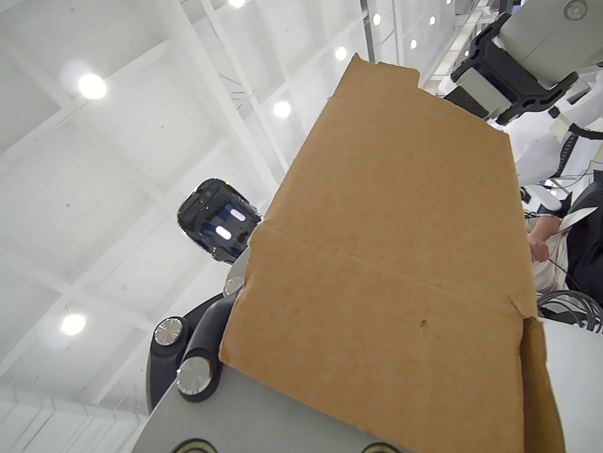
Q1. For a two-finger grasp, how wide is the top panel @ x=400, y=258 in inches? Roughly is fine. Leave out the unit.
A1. 3

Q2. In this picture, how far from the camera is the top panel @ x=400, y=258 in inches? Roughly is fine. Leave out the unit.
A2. 3

